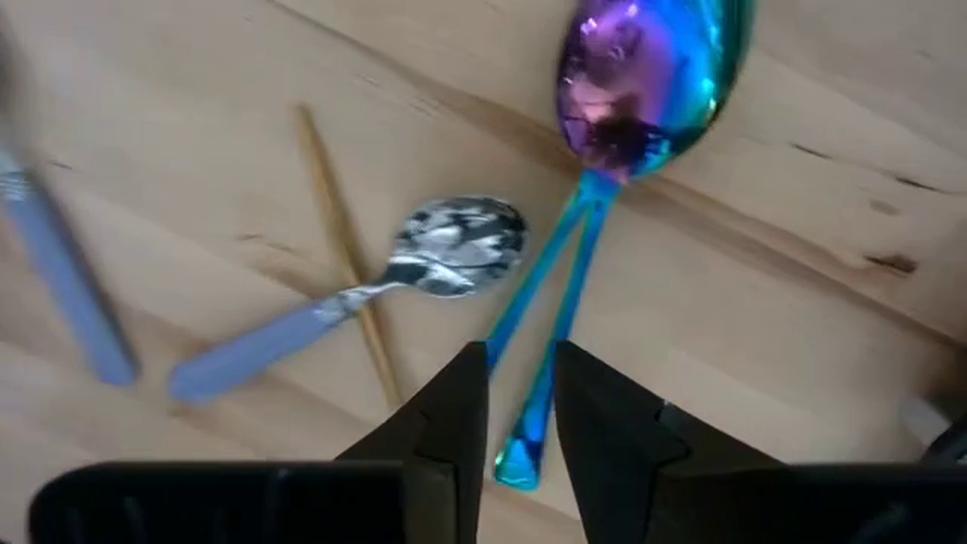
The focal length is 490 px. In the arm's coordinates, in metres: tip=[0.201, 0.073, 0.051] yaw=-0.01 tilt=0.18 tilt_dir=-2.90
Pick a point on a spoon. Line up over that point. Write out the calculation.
Spoon: at (458, 248)
Spot straight below the gripper: (541, 252)
Error right in the picture: about -0.028 m
Error up in the picture: about 0.003 m
Picture right, in the arm's axes = (cos(yaw), sin(yaw)) = (cos(-0.01), sin(-0.01)) = (1.000, -0.010)
Picture up, in the arm's axes = (-sin(yaw), cos(yaw)) = (0.010, 1.000)
Move = error right * picture right + error up * picture up = -0.028 * (1.000, -0.010) + 0.003 * (0.010, 1.000) = (-0.028, 0.003) m
Goal = tip + move = (0.201, 0.073) + (-0.028, 0.003) = (0.173, 0.076) m
Distance to move = sqrt((-0.028)^2 + 0.003^2) = 0.028 m
Lined up to begin with (within 0.02 m)? 0.028 >= 0.02, so no
